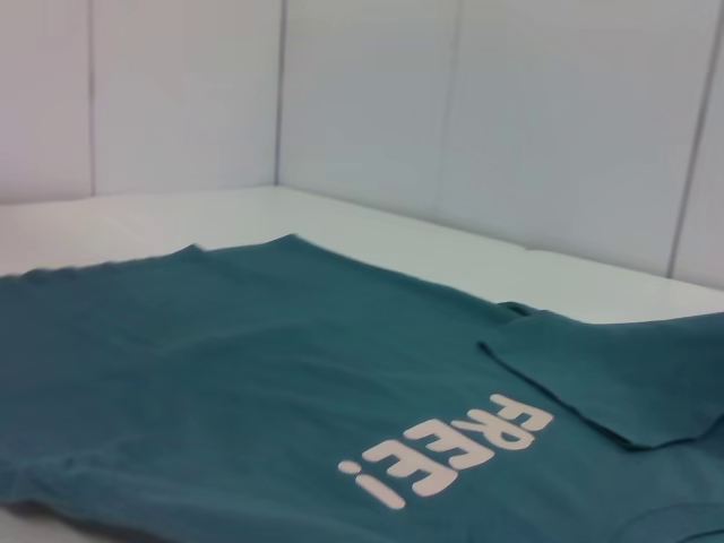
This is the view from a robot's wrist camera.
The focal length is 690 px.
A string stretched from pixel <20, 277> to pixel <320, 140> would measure 732 millimetres.
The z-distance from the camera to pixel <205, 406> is 462 millimetres.
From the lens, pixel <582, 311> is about 744 millimetres away.
